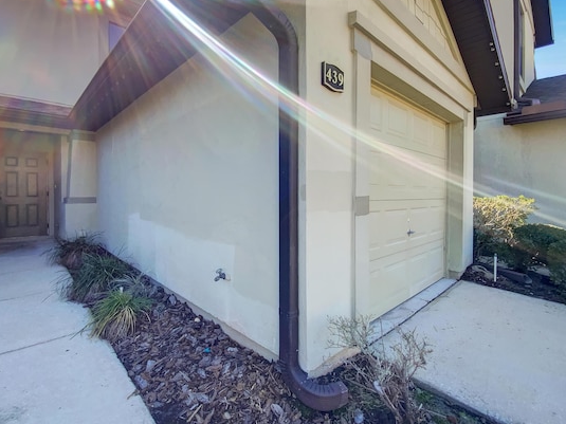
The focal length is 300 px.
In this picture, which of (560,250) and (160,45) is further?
(560,250)

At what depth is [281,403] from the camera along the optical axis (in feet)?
6.62

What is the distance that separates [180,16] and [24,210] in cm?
799

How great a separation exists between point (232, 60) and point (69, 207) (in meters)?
6.18

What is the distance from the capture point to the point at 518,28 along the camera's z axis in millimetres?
6454

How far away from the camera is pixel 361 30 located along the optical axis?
2403 mm

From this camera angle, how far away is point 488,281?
4.44m

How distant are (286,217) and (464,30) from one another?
4.05 metres

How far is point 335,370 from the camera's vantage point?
7.54ft

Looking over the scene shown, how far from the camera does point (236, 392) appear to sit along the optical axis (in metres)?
2.11

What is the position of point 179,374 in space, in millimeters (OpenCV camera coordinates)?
(-801, 1258, 2342)

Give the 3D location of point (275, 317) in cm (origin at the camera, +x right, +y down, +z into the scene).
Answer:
(-6, 81, 232)

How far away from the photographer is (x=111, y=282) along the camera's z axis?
3.93 meters

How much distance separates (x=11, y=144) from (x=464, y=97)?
32.6 feet

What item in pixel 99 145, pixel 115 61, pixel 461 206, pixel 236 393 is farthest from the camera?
pixel 99 145

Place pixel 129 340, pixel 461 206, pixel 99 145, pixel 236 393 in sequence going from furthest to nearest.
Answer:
pixel 99 145 → pixel 461 206 → pixel 129 340 → pixel 236 393

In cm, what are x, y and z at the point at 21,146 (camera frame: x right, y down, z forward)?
(-659, -167, 752)

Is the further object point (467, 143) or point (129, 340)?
point (467, 143)

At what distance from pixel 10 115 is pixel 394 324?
7657 mm

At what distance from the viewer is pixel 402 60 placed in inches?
116

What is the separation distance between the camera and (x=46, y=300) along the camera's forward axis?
12.5ft

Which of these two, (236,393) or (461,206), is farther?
(461,206)

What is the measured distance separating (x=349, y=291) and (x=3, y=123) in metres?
7.73
